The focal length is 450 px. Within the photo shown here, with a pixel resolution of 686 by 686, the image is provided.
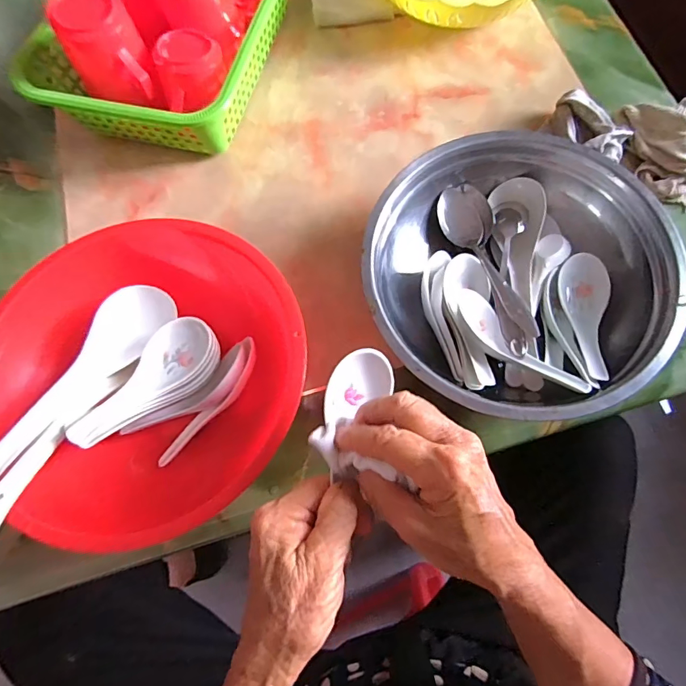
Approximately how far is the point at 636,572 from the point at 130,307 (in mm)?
1561

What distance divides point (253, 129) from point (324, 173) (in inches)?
4.22

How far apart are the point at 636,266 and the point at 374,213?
23.0 cm

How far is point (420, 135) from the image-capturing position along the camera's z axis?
49.1 centimetres

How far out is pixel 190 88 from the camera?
0.455 m

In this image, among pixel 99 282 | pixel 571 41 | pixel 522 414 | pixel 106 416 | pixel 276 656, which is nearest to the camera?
pixel 276 656

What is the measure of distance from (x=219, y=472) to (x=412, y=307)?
21.7 cm

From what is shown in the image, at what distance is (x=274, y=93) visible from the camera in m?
0.529

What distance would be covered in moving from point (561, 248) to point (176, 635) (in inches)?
20.95

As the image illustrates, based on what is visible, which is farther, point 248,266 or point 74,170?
point 74,170

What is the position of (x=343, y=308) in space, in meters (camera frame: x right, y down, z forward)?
(0.003, -0.034, 0.434)

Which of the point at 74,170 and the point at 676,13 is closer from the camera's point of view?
the point at 74,170

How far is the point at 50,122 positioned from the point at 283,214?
0.973 feet

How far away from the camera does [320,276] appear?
17.52 inches

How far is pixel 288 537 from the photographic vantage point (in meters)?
0.250

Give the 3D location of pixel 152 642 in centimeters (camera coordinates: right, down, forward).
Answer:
(-18.4, 29.3, 45.8)

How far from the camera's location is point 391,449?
9.67 inches

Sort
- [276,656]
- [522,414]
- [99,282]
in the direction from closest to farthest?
[276,656] < [522,414] < [99,282]

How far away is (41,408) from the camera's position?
35.6cm

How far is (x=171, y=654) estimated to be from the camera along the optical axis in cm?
46.1

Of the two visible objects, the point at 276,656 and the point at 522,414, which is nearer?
the point at 276,656

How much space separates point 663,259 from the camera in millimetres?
350

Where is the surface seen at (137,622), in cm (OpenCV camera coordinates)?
(-19.7, 27.2, 45.7)
